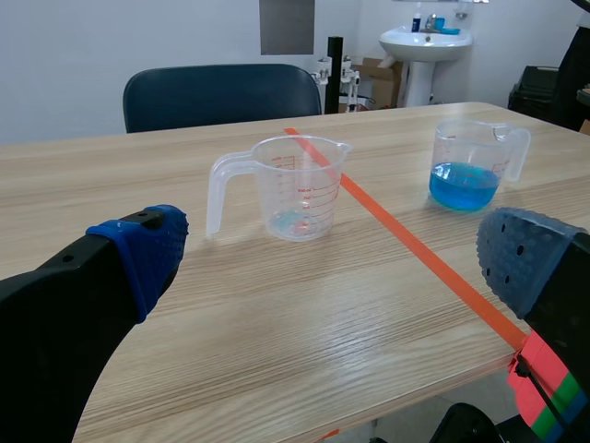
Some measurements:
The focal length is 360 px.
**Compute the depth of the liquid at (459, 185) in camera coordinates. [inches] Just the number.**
16.3

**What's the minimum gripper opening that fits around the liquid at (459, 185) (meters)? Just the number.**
0.074

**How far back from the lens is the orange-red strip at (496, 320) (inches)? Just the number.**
11.3

